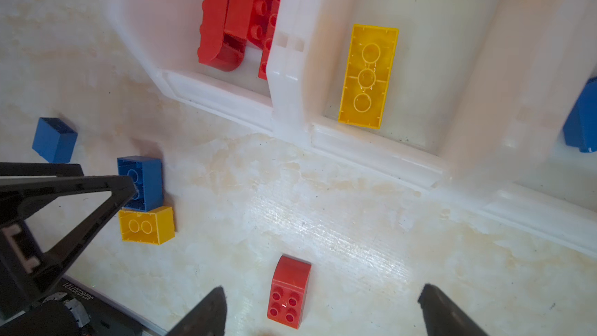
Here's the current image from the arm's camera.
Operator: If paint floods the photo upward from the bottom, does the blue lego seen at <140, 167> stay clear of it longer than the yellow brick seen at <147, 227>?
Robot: yes
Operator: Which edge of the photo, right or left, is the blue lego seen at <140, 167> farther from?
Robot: right
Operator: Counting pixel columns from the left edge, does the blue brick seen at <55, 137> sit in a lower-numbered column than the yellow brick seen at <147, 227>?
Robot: yes
